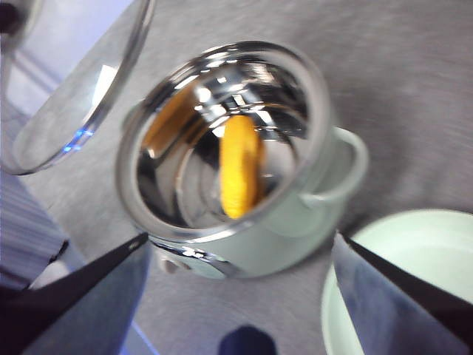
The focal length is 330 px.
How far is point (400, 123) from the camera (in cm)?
40.2
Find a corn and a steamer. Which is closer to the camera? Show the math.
Corn: pixel (240, 165), depth ≈ 36.5 cm
Steamer: pixel (244, 222), depth ≈ 27.4 cm
Compare the depths: 27.4 < 36.5
Closer to the camera: steamer
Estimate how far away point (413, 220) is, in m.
0.33
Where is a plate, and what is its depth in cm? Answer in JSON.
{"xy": [432, 248], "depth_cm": 32.1}
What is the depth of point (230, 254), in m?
0.30
